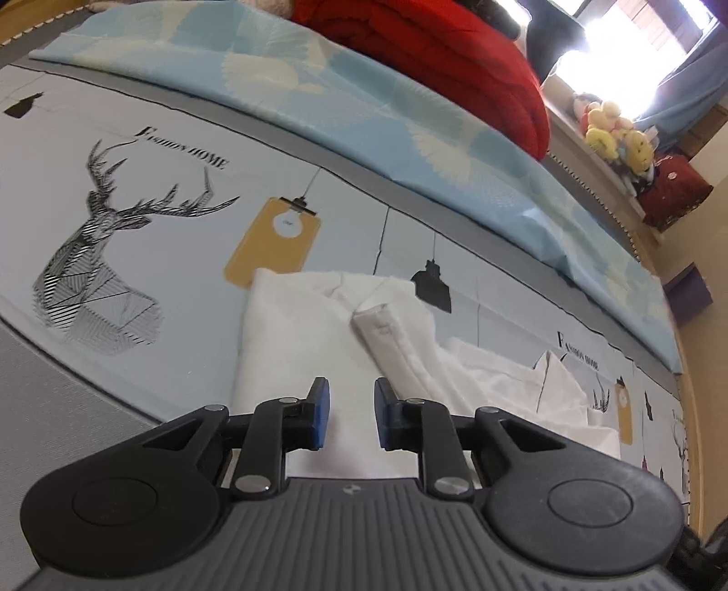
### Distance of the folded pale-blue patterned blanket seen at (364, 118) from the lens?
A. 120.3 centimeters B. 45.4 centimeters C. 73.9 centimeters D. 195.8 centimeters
B. 45.4 centimeters

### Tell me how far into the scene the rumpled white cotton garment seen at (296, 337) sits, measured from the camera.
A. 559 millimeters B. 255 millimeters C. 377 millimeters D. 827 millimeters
B. 255 millimeters

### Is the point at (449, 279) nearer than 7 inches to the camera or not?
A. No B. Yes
A. No

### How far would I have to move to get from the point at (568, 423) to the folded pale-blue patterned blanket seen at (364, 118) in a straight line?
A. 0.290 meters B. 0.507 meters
B. 0.507 meters

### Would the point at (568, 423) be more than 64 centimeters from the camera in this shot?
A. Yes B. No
B. No

